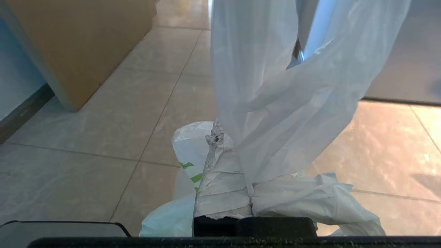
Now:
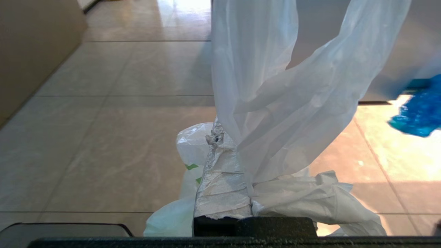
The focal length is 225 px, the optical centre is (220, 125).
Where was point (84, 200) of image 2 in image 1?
[171, 156]
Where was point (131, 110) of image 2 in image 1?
[203, 87]
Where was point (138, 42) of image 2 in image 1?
[203, 30]
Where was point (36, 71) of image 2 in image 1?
[120, 46]
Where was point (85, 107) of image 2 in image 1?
[163, 82]
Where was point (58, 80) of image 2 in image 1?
[135, 56]
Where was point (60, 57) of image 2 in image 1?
[136, 37]
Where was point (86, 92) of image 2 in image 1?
[162, 69]
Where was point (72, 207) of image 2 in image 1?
[162, 161]
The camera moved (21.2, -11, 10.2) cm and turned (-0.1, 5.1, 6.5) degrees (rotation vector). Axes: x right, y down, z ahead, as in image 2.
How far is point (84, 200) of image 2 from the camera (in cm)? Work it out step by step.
In image 1: (171, 156)
Lens distortion: small
Corrected for the turn = (171, 156) rotated by (0.1, -5.1, -6.5) degrees = (154, 163)
Parallax in x = 154 - 84 = 70 px
Pixels from centre = 154 - 220 = -66 px
Depth = (focal length * move right - pixels from centre * move ahead) / parallax = (225 * 21.2 - (-66) * 10.2) / 70 = (4770 - (-673.2)) / 70 = 5443.2 / 70 = 77.8 cm
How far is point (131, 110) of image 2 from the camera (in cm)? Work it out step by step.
In image 1: (203, 87)
Lens distortion: small
Corrected for the turn = (203, 87) rotated by (0.1, -5.1, -6.5) degrees = (178, 89)
Parallax in x = 178 - 131 = 47 px
Pixels from centre = 178 - 220 = -42 px
Depth = (focal length * move right - pixels from centre * move ahead) / parallax = (225 * 21.2 - (-42) * 10.2) / 47 = (4770 - (-428.4)) / 47 = 5198.4 / 47 = 110.6 cm
